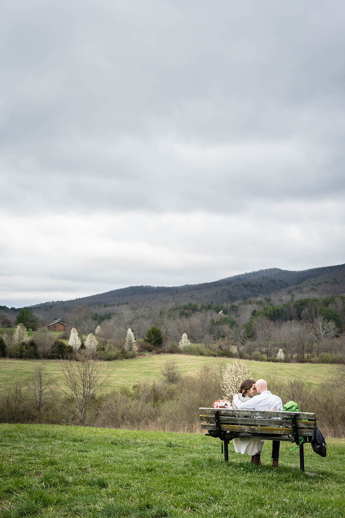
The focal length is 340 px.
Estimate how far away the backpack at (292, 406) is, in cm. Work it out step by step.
Edges: (283, 408), (299, 408)
True size ≈ 31.9 cm
Size in pixels = 299 − 283 = 16 px
Distance = focal length × true size / size in pixels = 340 × 31.9 / 16 = 677.9 cm
